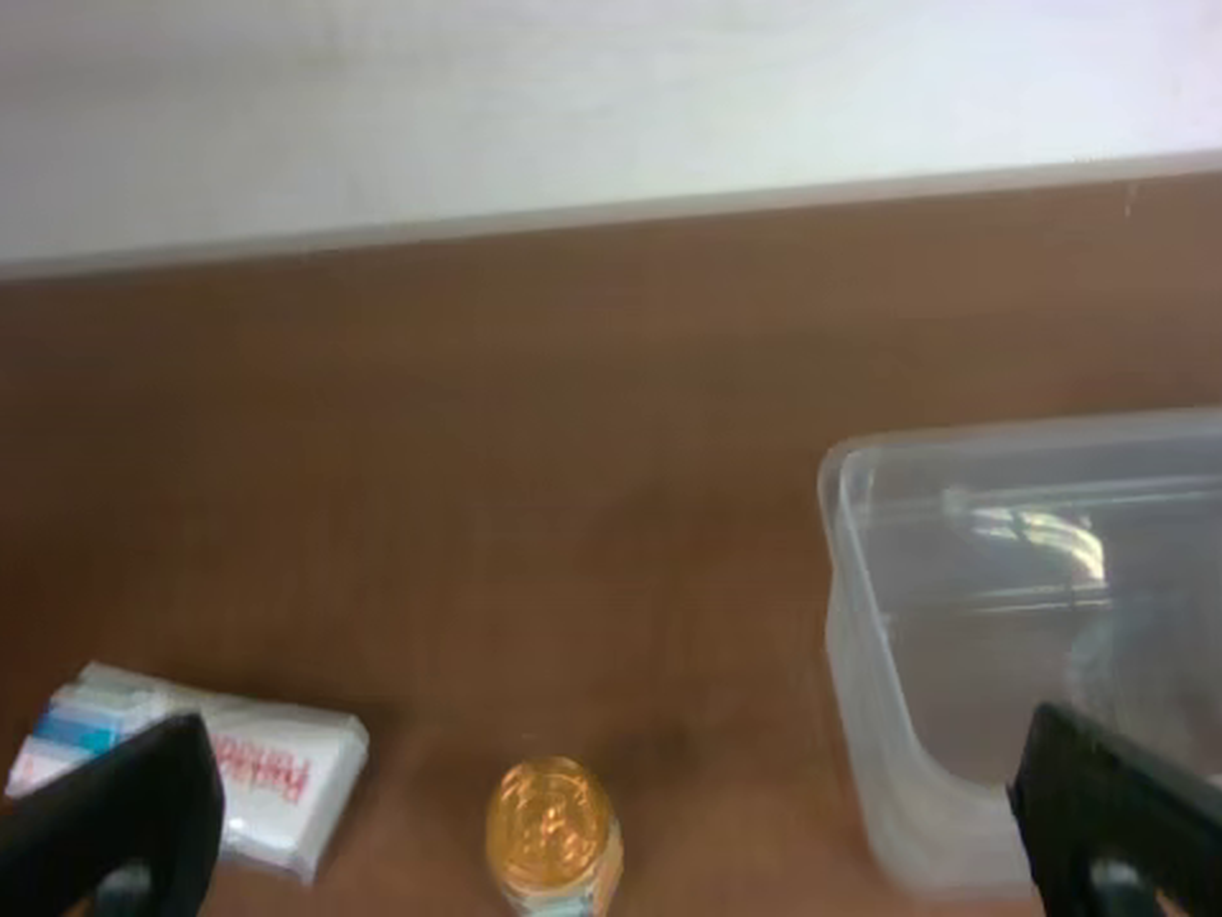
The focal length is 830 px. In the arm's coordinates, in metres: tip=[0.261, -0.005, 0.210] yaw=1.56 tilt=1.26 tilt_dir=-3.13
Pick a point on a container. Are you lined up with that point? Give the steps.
Container: at (1159, 569)
Going straight down, the gripper lands: below the picture
Error right in the picture ~ 0.215 m
Error up in the picture ~ 0.176 m
Picture right, in the arm's axes = (cos(yaw), sin(yaw)) = (cos(1.56), sin(1.56)) = (0.011, 1.000)
Picture up, in the arm's axes = (-sin(yaw), cos(yaw)) = (-1.000, 0.011)
Move = error right * picture right + error up * picture up = 0.215 * (0.011, 1.000) + 0.176 * (-1.000, 0.011) = (-0.174, 0.217) m
New position = tip + move = (0.261, -0.005) + (-0.174, 0.217) = (0.087, 0.212) m
Length of the move = sqrt((-0.174)**2 + 0.217**2) = 0.278 m
Lined up (within 0.02 m)? 0.278 >= 0.02, so no
